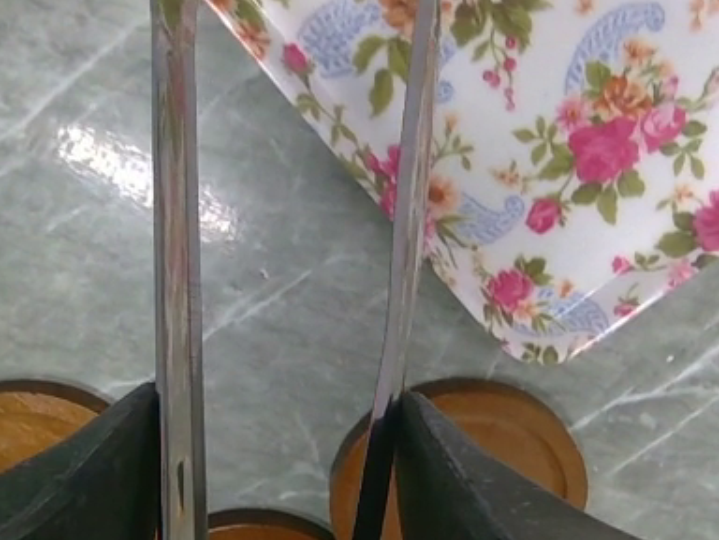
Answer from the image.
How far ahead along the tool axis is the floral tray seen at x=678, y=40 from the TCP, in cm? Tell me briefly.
About 15.3cm, forward only.
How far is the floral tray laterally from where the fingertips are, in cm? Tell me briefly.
For the floral tray: 13.0cm to the right.
